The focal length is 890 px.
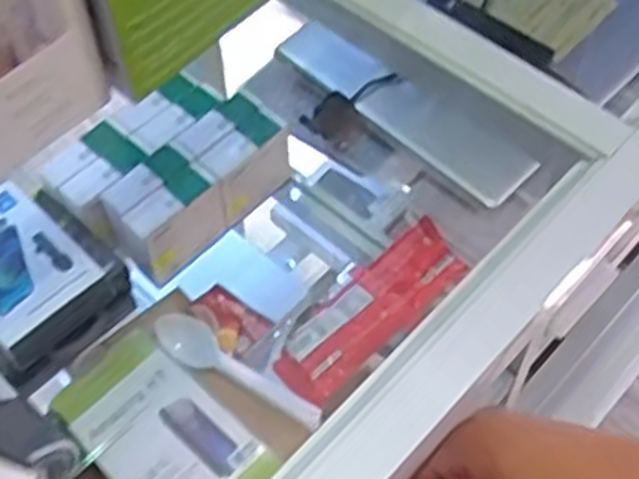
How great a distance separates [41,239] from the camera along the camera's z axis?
636 mm

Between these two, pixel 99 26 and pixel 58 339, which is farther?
pixel 58 339

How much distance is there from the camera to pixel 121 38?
448 mm

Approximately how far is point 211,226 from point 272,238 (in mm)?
327

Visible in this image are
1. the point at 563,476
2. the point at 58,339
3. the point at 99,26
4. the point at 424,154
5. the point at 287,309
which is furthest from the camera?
the point at 287,309

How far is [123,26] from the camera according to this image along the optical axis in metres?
0.443

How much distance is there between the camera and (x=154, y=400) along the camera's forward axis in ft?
2.124

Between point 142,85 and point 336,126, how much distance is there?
319mm

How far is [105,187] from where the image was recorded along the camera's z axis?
67.1 centimetres

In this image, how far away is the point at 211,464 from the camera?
2.032ft

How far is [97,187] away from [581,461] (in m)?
0.417

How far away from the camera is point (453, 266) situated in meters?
0.696

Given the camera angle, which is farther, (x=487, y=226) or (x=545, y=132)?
(x=487, y=226)

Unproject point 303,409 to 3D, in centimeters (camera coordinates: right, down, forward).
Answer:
(-1.1, 12.3, 64.7)

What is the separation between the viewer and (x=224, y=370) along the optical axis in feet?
2.165

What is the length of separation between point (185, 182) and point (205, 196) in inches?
0.76

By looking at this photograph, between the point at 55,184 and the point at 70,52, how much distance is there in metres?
0.251

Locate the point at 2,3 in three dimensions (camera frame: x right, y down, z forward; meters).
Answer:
(-0.141, -0.105, 0.392)

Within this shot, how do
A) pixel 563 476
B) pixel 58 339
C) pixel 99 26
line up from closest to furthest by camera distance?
pixel 563 476 < pixel 99 26 < pixel 58 339

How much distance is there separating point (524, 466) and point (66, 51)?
0.965 ft

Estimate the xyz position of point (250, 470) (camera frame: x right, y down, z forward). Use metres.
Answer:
(-0.048, 0.159, 0.615)

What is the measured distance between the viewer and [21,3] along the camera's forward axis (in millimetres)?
400
